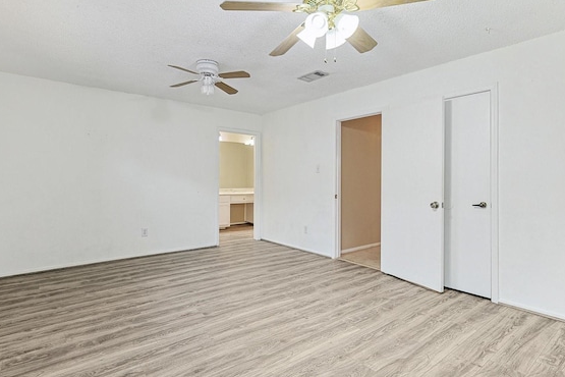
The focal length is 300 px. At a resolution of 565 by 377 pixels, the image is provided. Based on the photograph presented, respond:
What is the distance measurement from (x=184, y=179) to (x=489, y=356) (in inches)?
175

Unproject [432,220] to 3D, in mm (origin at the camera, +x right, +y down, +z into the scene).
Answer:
(1656, 352, 3395)

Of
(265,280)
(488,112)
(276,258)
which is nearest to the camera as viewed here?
(488,112)

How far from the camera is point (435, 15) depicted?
2325mm

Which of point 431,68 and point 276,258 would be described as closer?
point 431,68

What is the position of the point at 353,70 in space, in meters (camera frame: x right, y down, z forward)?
(0.83, -1.38, 3.52)

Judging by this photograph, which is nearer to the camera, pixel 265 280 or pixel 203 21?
pixel 203 21

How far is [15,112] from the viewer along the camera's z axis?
3674 millimetres

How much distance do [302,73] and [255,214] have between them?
322 centimetres

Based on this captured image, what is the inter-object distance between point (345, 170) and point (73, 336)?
12.7 feet

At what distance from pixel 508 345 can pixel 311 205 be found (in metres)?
3.11

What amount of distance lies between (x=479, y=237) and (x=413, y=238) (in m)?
0.66

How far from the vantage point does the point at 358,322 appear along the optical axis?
260 cm

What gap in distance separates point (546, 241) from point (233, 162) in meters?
6.88

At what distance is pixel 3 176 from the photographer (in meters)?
3.62

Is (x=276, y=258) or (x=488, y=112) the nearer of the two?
(x=488, y=112)

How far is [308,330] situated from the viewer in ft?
8.08

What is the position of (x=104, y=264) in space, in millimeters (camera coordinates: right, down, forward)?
(-2505, 1060, 4256)

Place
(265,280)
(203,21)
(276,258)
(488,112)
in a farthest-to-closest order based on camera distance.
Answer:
(276,258)
(265,280)
(488,112)
(203,21)

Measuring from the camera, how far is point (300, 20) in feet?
7.85

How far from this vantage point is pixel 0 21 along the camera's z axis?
237 cm

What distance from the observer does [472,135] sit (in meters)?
3.17

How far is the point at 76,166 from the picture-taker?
13.5 feet
